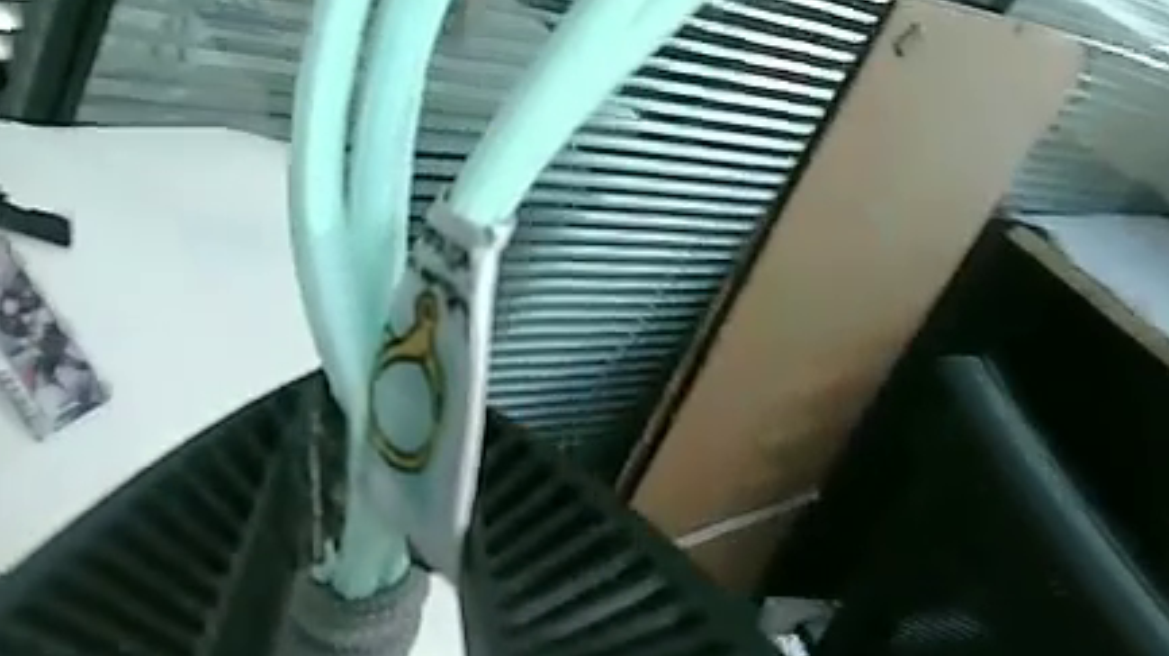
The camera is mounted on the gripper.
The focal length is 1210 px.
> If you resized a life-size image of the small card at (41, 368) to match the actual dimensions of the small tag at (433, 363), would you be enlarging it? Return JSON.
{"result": "no"}
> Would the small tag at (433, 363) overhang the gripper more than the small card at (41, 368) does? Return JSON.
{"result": "no"}
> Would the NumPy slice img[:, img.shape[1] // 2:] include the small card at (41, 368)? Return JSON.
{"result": "no"}
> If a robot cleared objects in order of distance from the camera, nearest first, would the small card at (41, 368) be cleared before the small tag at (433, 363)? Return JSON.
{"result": "no"}
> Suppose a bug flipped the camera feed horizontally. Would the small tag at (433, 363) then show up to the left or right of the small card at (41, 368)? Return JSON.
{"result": "left"}
